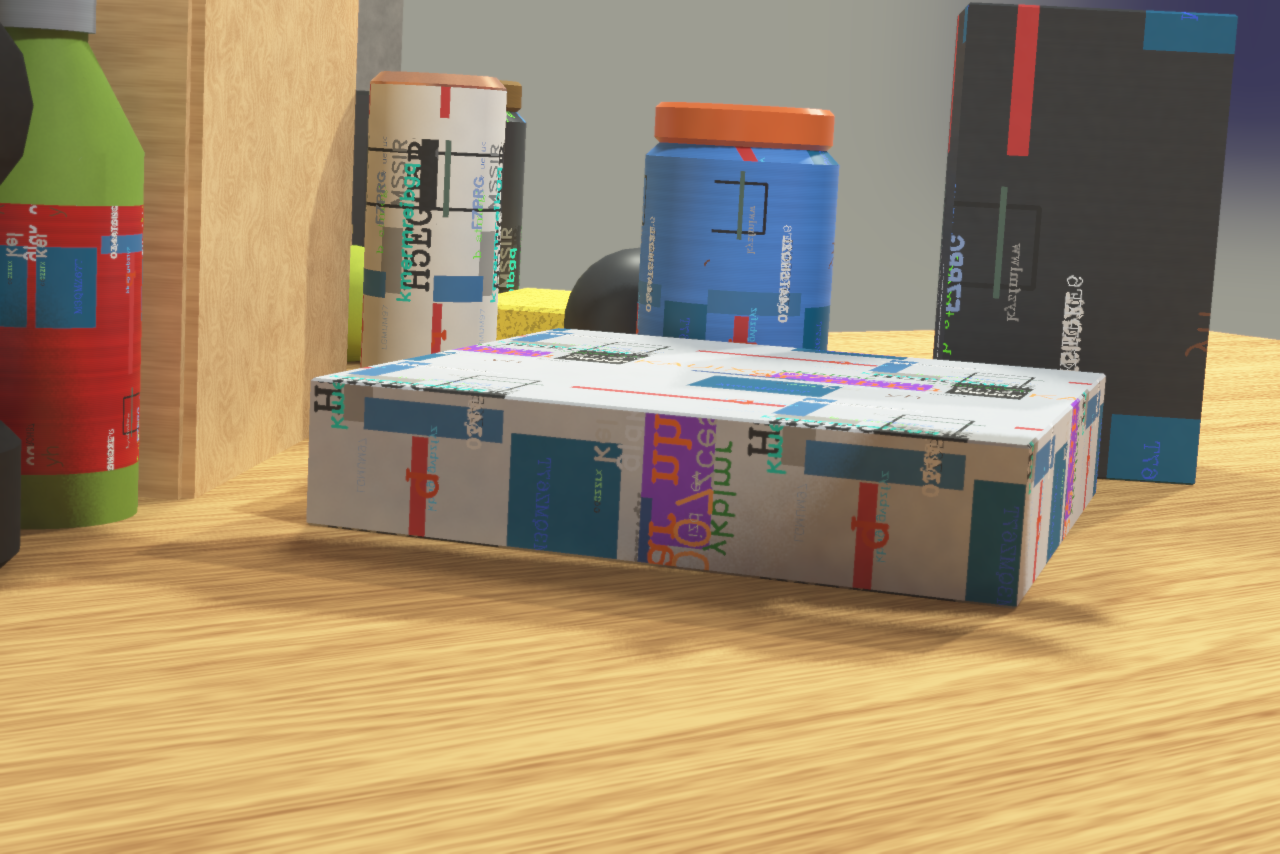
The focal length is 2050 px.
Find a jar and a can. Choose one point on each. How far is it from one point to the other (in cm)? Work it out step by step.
Jar: pixel (738, 225), depth ≈ 74.1 cm
Can: pixel (432, 214), depth ≈ 78.0 cm
Difference in the image plane ≈ 11.5 cm
Depth difference = 78.0 − 74.1 = 3.9 cm
Total distance = √(difference in the image plane² + depth difference²) = √(11.5² + 3.9²) = 12.1 cm
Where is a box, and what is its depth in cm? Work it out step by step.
Pixel: (1090, 211)
Edges: (942, 230), (1216, 250)
Size in the image = √((1216 − 942)² + (250 − 230)²) = 275 px
True size ≈ 9.7 cm
Distance from the camera = focal length × true size ÷ size in the image = 2050 × 9.7 ÷ 275 = 72.3 cm
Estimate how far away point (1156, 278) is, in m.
0.73
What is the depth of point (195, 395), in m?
0.61
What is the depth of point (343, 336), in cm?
78.8
